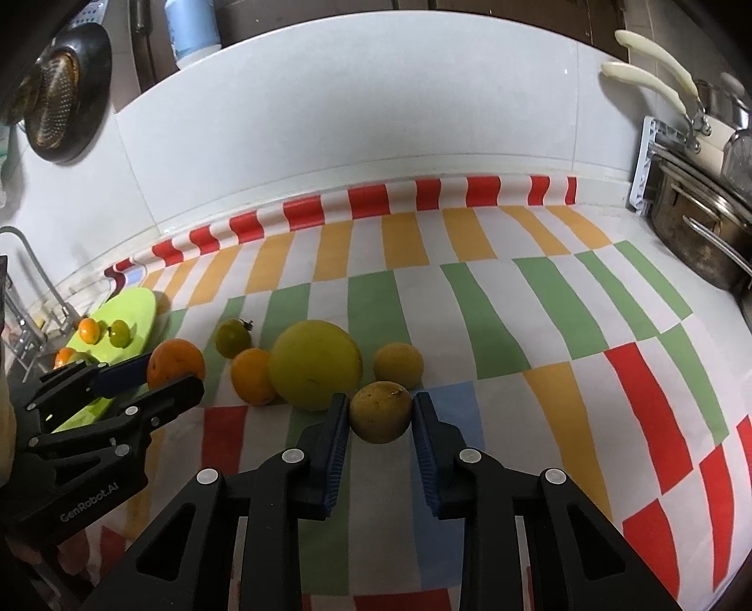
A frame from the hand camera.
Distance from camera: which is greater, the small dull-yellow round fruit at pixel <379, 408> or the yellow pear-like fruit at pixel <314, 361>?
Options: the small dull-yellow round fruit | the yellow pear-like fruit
the yellow pear-like fruit

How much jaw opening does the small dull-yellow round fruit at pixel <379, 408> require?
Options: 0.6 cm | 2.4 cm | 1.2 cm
2.4 cm

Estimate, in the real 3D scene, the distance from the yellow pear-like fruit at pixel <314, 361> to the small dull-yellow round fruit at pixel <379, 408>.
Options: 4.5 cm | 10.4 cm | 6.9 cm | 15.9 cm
4.5 cm

